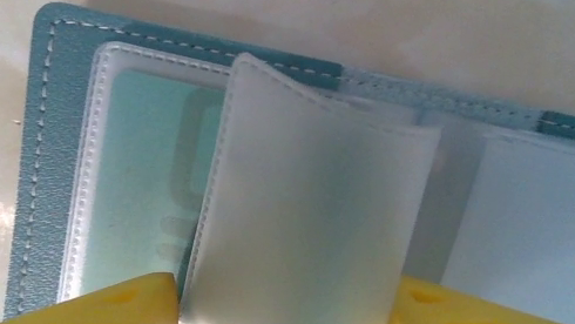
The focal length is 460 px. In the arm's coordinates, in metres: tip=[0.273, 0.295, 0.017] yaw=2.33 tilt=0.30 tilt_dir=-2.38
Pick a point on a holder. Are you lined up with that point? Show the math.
Holder: at (32, 187)
Where the gripper would land: (275, 295)
Offset right in the image ≈ -0.049 m
Offset up in the image ≈ 0.023 m
Image right, in the arm's axes = (cos(yaw), sin(yaw)) = (cos(2.33), sin(2.33)) = (-0.688, 0.725)
Image up, in the arm's axes = (-sin(yaw), cos(yaw)) = (-0.725, -0.688)
Move = offset right × image right + offset up × image up = -0.049 × (-0.688, 0.725) + 0.023 × (-0.725, -0.688) = (0.017, -0.051) m
New position = tip + move = (0.273, 0.295) + (0.017, -0.051) = (0.290, 0.244) m
Length of the move = √(0.017² + (-0.051)²) = 0.054 m
Lined up (within 0.02 m)? 0.054 ≥ 0.02, so no
